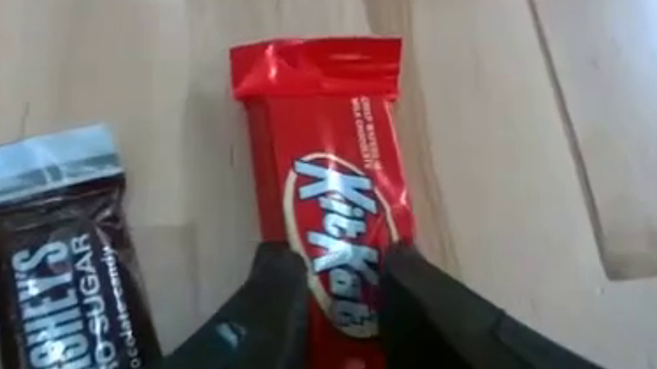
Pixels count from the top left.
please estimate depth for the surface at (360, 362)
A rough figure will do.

10 centimetres

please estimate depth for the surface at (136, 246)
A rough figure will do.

11 centimetres

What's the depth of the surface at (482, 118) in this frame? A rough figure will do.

13 centimetres

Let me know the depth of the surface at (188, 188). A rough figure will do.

12 centimetres

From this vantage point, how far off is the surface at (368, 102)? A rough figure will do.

11 centimetres

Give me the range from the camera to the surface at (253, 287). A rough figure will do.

8 centimetres

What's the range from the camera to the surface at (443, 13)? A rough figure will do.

14 centimetres

